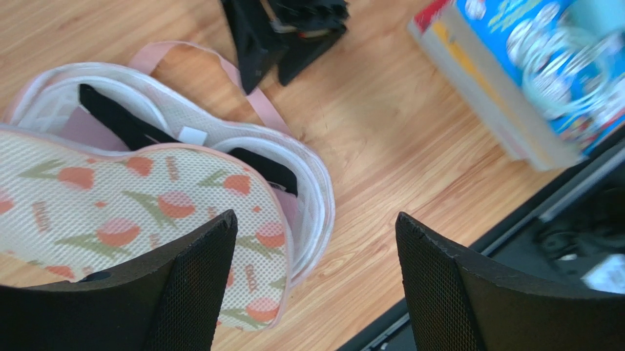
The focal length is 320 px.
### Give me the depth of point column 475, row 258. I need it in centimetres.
That's 9.3 centimetres.

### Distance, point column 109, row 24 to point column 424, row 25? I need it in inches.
Best guess: 13.0 inches.

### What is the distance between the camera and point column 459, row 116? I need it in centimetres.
Around 34.8 centimetres.

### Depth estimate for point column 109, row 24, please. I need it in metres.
Point column 109, row 24 sits about 0.328 metres away.

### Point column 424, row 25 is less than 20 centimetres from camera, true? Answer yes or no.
no

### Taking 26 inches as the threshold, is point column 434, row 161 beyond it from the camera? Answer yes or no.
no

